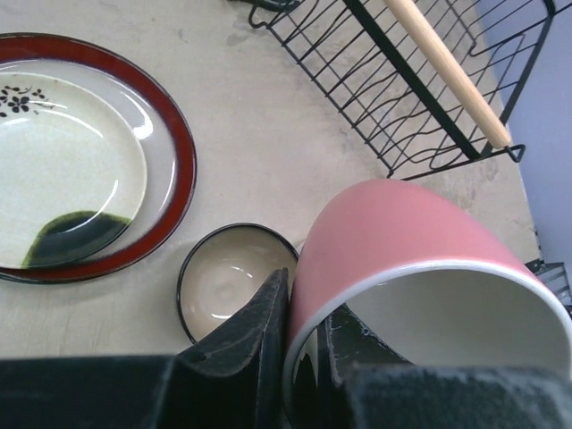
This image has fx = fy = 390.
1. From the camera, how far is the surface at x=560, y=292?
About 70.5 centimetres
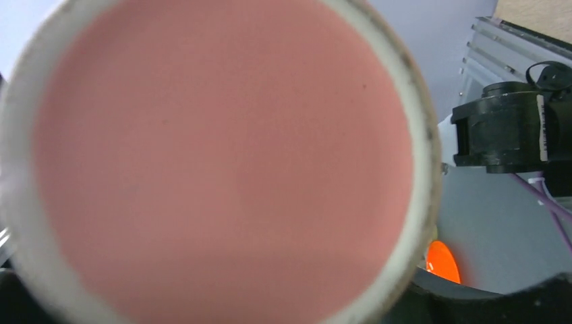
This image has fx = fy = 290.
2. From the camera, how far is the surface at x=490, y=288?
About 50.9 centimetres
